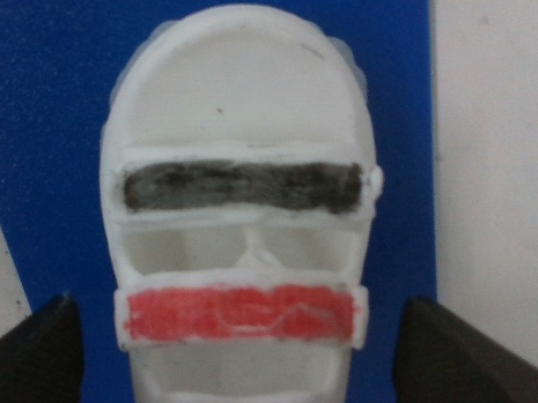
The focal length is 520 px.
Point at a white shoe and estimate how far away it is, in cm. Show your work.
Pixel: (243, 177)
Edges: (102, 207), (374, 207)
Span in the image = 374 - 102 = 272 px
Physical span ≈ 5.1 cm
Distance = focal length × physical span / span in the image = 520 × 5.1 / 272 = 9.8 cm
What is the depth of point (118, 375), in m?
0.139
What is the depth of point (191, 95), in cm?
9.7
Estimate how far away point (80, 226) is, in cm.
12.6
